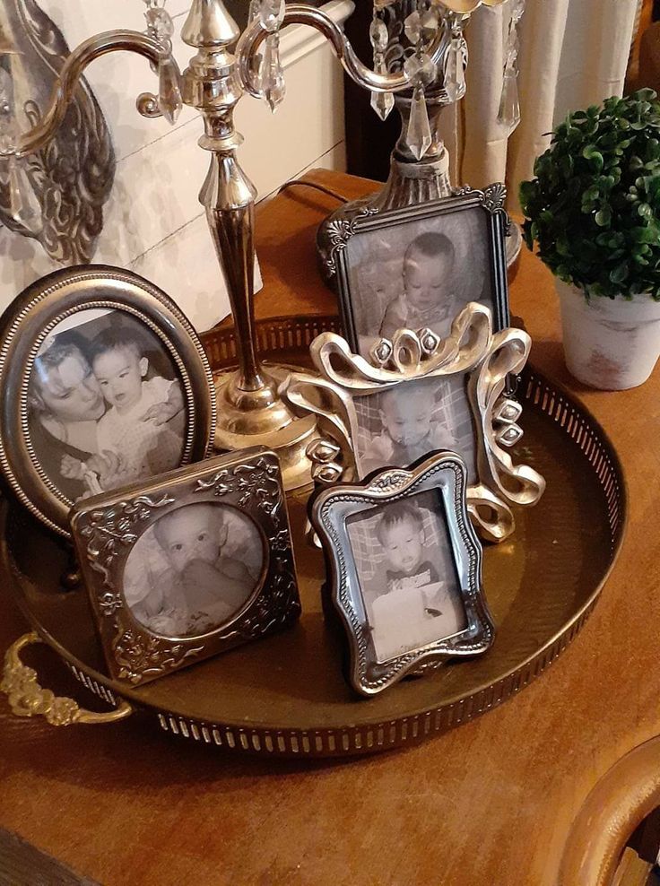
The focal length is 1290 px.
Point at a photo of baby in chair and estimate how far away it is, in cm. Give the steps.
Position in the image: (406, 576)
Edges: (395, 502), (417, 647)
Span in pixels = √((417 - 395)² + (647 - 502)²) = 147 px
True span ≈ 6.2 cm
Distance from the camera = focal length · true span / span in pixels = 1290 · 6.2 / 147 = 54.4 cm
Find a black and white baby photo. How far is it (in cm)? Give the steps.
Position in the image: (105, 404)
Edges: (103, 311), (103, 490)
Span in pixels = 490 - 311 = 179 px
True span ≈ 8.1 cm
Distance from the camera = focal length · true span / span in pixels = 1290 · 8.1 / 179 = 58.4 cm
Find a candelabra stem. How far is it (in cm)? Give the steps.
Position in the image: (236, 256)
Edges: (218, 152), (252, 390)
Span in pixels = √((252 - 218)² + (390 - 152)²) = 240 px
True span ≈ 11.4 cm
Distance from the camera = focal length · true span / span in pixels = 1290 · 11.4 / 240 = 61.3 cm
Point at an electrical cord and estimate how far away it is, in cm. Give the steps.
Position in the image: (315, 187)
Edges: (285, 182), (347, 197)
Span in pixels = √((347 - 285)² + (197 - 182)²) = 64 px
True span ≈ 4.6 cm
Distance from the camera = focal length · true span / span in pixels = 1290 · 4.6 / 64 = 92.7 cm
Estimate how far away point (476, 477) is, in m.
0.606
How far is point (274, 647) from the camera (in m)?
0.578
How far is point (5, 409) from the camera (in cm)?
55.6
